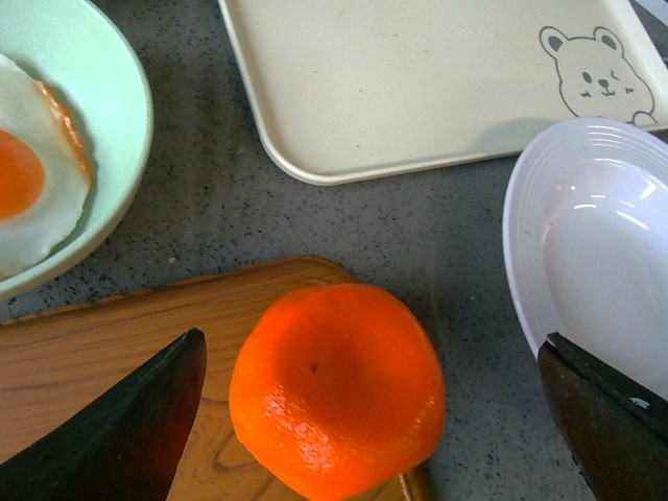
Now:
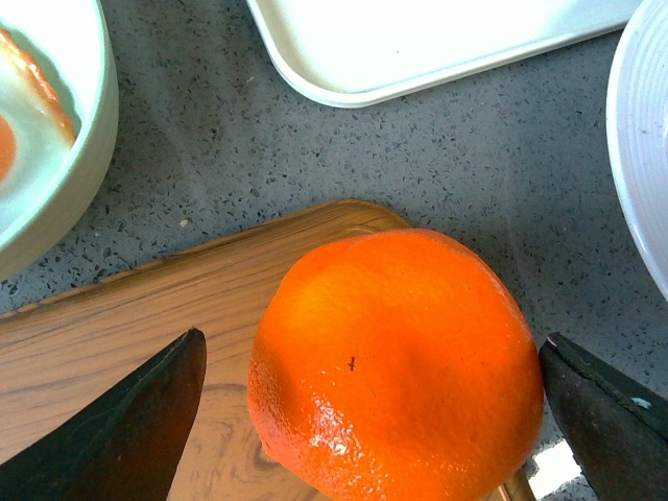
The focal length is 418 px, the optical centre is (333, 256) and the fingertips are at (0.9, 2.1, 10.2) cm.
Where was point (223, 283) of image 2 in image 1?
[204, 313]
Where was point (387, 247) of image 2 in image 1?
[345, 294]
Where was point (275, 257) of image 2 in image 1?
[248, 296]
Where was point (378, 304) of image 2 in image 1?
[335, 331]
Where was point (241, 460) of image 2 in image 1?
[202, 463]
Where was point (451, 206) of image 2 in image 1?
[388, 270]
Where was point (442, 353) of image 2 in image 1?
[375, 369]
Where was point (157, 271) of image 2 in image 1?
[148, 298]
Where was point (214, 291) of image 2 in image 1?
[195, 319]
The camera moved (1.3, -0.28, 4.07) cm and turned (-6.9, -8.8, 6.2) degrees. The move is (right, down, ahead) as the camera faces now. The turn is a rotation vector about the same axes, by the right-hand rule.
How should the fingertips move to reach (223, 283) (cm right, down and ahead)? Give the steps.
In image 1: (204, 313)
Lens distortion: small
With the camera's turn undone = (204, 313) rotated by (6.9, 8.8, -6.2) degrees = (276, 271)
Disparity in x = 276 − 223 = 53 px
Pixels from centre = 276 − 333 = -57 px
Depth = (focal length × move right − pixels from centre × move ahead) / disparity = (418 × 1.3 − (-57) × 4.07) / 53 = (543.4 − (-231.99)) / 53 = 775.39 / 53 = 14.6 cm
Right of the camera = (x − centre x) × depth / focal length = (223 − 333) × 14.6 / 418 = -3.8 cm
Down from the camera = (y − centre y) × depth / focal length = (283 − 256) × 14.6 / 418 = 0.9 cm
Offset = (right, down, depth) − fingertips = (-3.8, 0.9, 14.6) − (0.9, 2.1, 10.2) = (-4.7, -1.2, 4.4) cm
Between the fingers? no
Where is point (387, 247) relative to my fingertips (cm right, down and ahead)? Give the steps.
In image 1: (345, 294)
Lens distortion: small
With the camera's turn undone = (345, 294) rotated by (6.9, 8.8, -6.2) degrees = (411, 239)
Disparity in x = 411 − 387 = 24 px
Pixels from centre = 411 − 333 = 78 px
Depth = (focal length × move right − pixels from centre × move ahead) / disparity = (418 × 1.3 − 78 × 4.07) / 24 = (543.4 − 317.46) / 24 = 225.94 / 24 = 9.4 cm
Right of the camera = (x − centre x) × depth / focal length = (387 − 333) × 9.4 / 418 = 1.2 cm
Down from the camera = (y − centre y) × depth / focal length = (247 − 256) × 9.4 / 418 = -0.2 cm
Offset = (right, down, depth) − fingertips = (1.2, -0.2, 9.4) − (0.9, 2.1, 10.2) = (0.3, -2.3, -0.8) cm
Between the fingers? no
